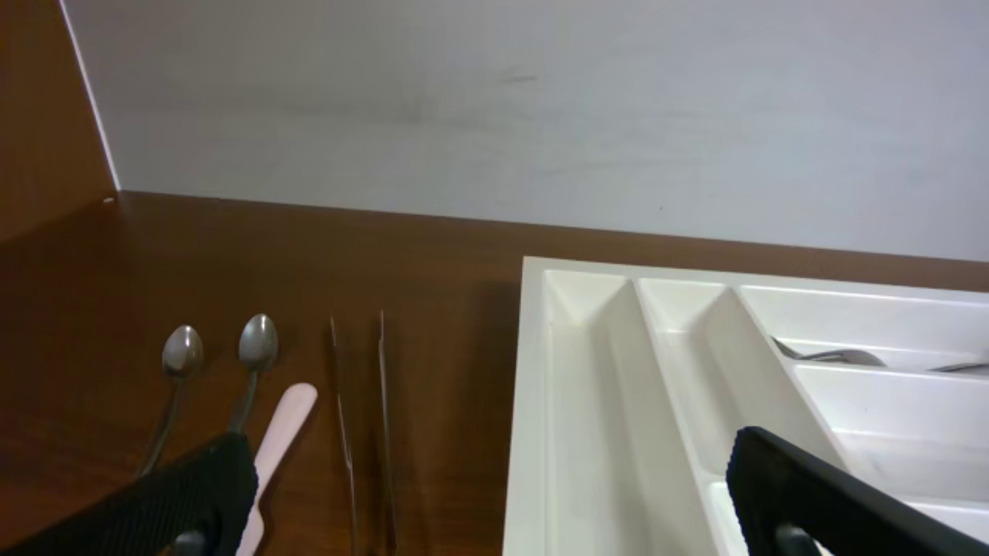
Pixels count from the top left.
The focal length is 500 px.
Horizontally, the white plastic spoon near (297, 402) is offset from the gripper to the left.
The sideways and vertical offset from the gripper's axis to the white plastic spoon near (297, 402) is 133 millimeters to the left and 148 millimeters down.
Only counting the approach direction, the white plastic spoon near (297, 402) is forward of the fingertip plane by 192 millimeters.
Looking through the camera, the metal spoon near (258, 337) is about 372 millimeters away.
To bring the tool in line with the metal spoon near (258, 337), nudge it left.
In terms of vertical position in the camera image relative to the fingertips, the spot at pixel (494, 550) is further down.
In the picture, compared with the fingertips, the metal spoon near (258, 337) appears higher.
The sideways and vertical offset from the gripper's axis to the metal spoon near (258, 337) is 177 millimeters to the left and 131 millimeters down.
